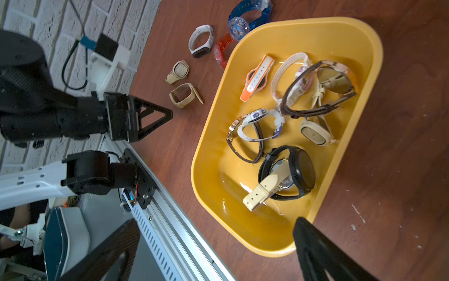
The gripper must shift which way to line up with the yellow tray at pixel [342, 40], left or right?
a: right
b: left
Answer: a
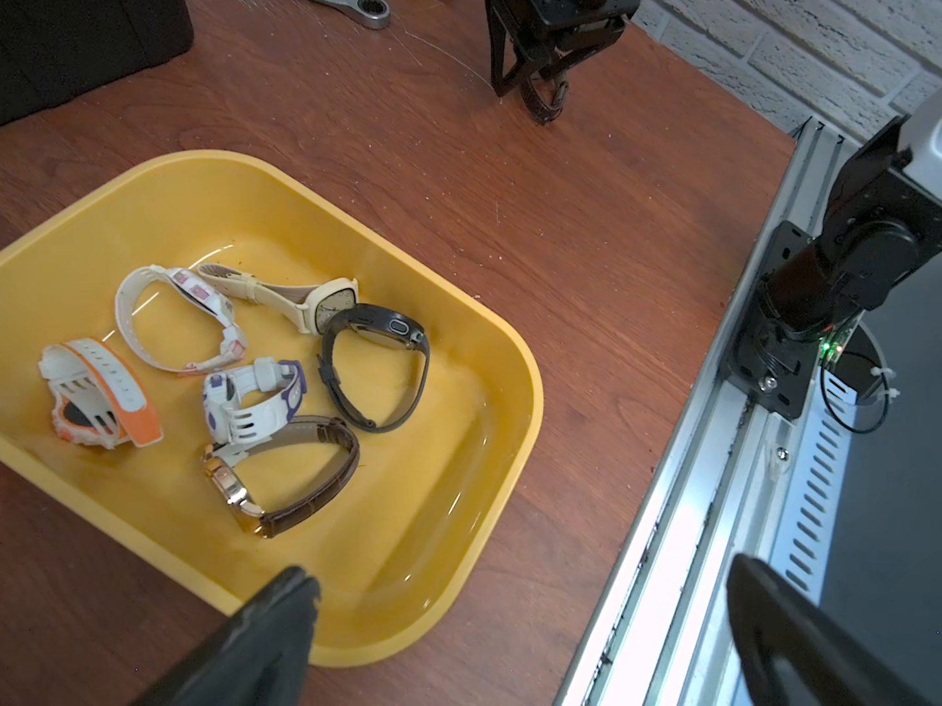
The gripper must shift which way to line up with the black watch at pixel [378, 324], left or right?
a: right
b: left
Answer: b
